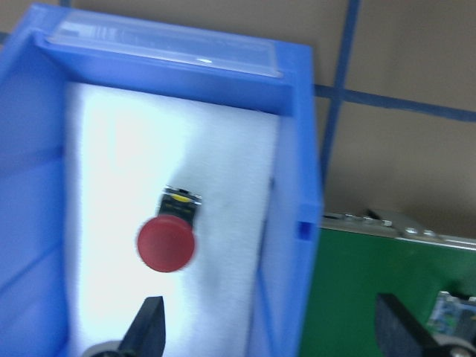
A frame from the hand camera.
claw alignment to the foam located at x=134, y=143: Left by 9.2 centimetres, then up by 7.4 centimetres.
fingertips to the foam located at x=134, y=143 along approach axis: 11.0 centimetres.
